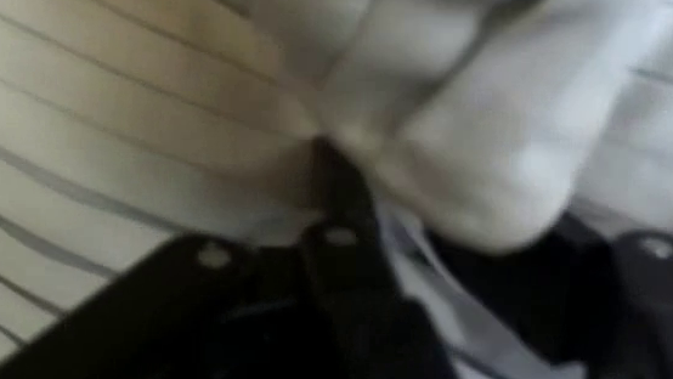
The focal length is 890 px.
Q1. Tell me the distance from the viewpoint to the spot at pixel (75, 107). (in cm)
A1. about 15.4 centimetres

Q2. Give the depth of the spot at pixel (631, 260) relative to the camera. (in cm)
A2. about 12.4 centimetres

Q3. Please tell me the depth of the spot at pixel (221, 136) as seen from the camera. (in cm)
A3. about 15.0 centimetres

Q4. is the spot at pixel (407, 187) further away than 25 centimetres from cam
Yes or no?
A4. no

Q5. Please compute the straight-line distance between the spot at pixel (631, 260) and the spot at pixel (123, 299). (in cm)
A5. about 6.6 centimetres

